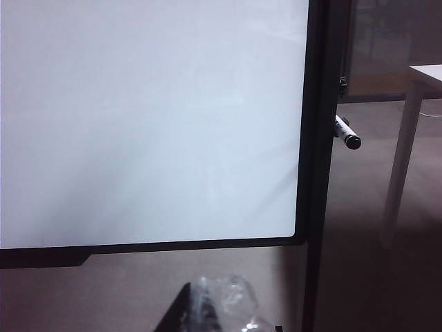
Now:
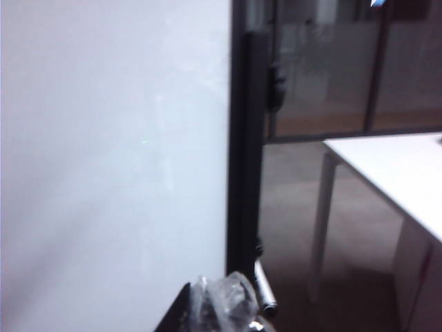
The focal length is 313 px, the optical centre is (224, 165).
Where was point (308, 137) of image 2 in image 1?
[387, 96]
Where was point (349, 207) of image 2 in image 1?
[432, 164]
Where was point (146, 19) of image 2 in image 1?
out of view
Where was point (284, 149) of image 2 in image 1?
[358, 107]
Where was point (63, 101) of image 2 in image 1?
out of view
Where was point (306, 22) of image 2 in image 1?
out of view
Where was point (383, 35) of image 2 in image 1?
out of view
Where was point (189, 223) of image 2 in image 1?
[266, 45]
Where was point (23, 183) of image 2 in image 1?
out of view
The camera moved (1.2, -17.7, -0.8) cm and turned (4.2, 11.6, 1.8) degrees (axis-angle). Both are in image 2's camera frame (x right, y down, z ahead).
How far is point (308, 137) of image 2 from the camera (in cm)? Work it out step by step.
In image 1: (387, 96)
Lens distortion: small
Corrected for the turn = (387, 96) rotated by (-4.2, -11.6, -1.8) degrees = (310, 120)
Parallax in y = 120 - 137 = -17 px
Pixels from centre = 120 - 165 = -45 px
Depth = (focal length × move down - pixels from centre × move ahead) / parallax = (313 × (-17.7) - (-45) × (-0.8)) / (-17) = (-5540.1 - 36) / (-17) = -5576.1 / (-17) = 328.0 cm
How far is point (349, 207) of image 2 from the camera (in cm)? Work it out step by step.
In image 1: (432, 164)
Lens distortion: small
Corrected for the turn = (432, 164) rotated by (-4.2, -11.6, -1.8) degrees = (351, 181)
Parallax in y = 181 - 207 = -26 px
Pixels from centre = 181 - 165 = 16 px
Depth = (focal length × move down - pixels from centre × move ahead) / parallax = (313 × (-17.7) - 16 × (-0.8)) / (-26) = (-5540.1 - (-12.8)) / (-26) = -5527.3 / (-26) = 212.6 cm
